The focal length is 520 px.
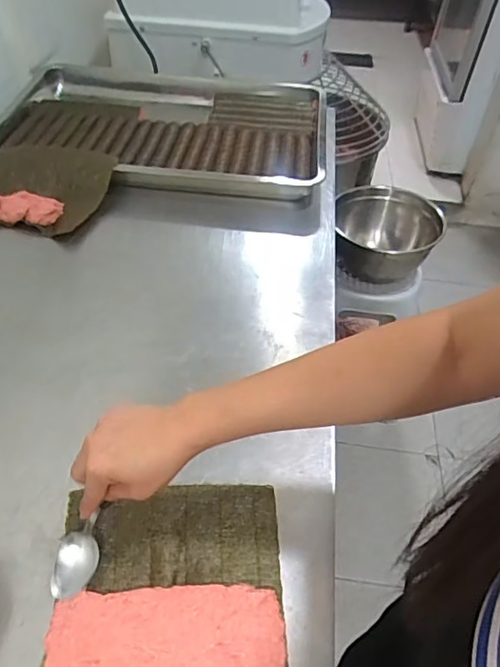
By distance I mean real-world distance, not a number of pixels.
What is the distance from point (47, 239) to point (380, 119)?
3.526 ft

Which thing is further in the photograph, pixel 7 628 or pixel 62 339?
pixel 62 339

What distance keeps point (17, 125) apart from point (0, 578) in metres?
0.844

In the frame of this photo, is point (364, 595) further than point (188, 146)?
Yes

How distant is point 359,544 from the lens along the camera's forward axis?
128.0cm

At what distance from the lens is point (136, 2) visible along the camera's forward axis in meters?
1.257

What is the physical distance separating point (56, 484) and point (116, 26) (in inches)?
44.29

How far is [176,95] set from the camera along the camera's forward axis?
1.115 m

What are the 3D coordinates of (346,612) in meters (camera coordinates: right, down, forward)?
(0.222, 0.638, 1.156)

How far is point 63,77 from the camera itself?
1.105 m

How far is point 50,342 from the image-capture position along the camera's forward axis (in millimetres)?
652

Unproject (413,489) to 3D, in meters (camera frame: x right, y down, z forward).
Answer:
(0.423, 0.406, 1.339)

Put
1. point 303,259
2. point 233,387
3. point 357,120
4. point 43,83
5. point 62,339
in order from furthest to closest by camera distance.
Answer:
point 357,120
point 43,83
point 303,259
point 62,339
point 233,387

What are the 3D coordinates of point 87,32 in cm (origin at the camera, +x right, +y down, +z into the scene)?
(-39.1, -71.7, 129.4)

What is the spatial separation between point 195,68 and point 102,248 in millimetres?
744

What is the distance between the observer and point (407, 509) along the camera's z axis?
4.320 ft

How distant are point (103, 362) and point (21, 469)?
6.25 inches

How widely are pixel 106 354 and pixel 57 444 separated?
0.136 metres

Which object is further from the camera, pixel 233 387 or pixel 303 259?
pixel 303 259

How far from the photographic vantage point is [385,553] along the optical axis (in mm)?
1254

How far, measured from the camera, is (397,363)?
374 millimetres

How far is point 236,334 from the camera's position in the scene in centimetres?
68.1

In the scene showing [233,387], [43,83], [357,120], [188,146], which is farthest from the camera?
[357,120]
